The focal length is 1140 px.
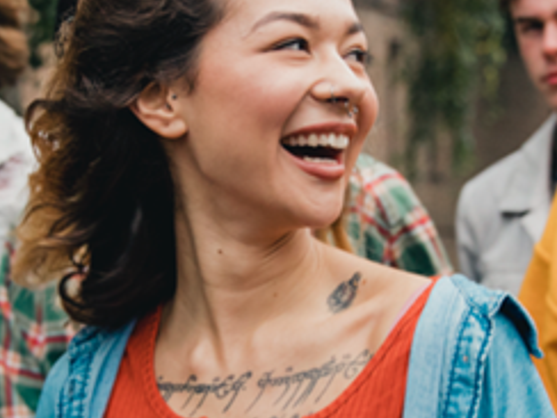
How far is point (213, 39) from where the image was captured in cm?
180

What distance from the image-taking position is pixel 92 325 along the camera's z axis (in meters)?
2.02

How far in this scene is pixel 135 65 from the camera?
1919 mm

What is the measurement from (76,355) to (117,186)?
310 millimetres

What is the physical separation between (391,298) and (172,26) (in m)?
0.56

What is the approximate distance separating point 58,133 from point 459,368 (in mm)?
926

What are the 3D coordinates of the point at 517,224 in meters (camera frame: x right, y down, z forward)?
(0.79, 0.05, 3.74)

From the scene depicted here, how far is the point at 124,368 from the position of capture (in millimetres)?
1930

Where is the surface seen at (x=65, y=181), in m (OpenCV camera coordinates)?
(-0.39, -0.05, 2.11)

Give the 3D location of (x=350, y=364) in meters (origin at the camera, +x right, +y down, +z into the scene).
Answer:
(0.11, 0.23, 1.68)

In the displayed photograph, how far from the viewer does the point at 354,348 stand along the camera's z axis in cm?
170

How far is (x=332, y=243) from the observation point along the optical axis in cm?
225

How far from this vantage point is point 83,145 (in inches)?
81.3

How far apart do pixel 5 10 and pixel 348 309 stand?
7.18 feet

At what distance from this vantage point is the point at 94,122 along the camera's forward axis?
79.3 inches

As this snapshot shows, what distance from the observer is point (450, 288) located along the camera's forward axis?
64.3 inches

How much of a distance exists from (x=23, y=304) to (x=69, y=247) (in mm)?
687

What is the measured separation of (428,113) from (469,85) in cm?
48
